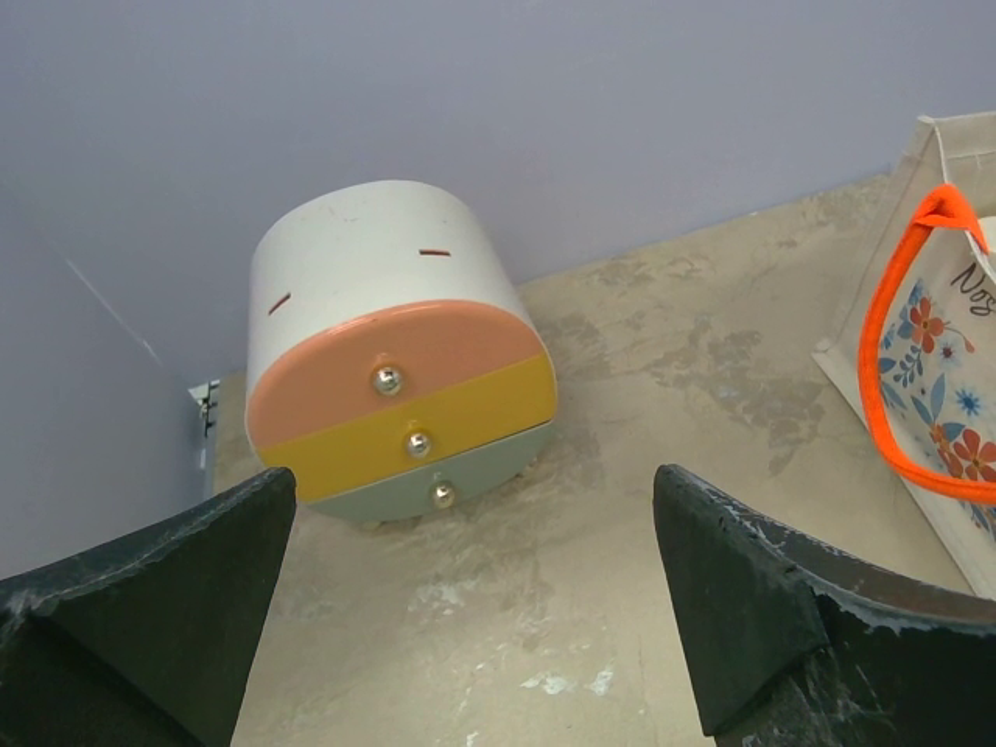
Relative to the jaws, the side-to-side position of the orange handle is 28.5 cm right.
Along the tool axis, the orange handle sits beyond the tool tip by 24.8 cm.
